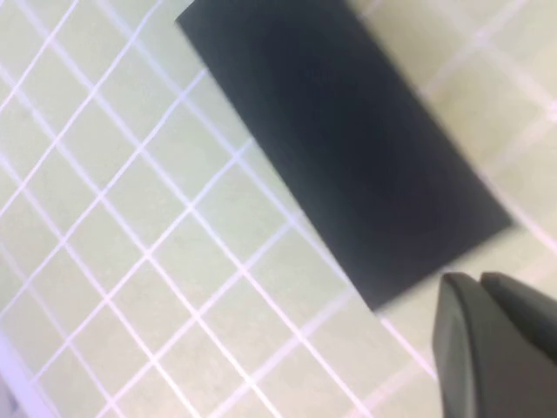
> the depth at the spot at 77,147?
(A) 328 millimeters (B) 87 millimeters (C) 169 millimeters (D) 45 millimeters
(A)
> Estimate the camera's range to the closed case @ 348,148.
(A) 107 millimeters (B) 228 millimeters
(B)
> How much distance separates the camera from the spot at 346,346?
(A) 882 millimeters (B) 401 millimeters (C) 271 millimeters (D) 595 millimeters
(C)
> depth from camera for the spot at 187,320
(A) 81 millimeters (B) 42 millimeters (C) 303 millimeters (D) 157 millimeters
(C)
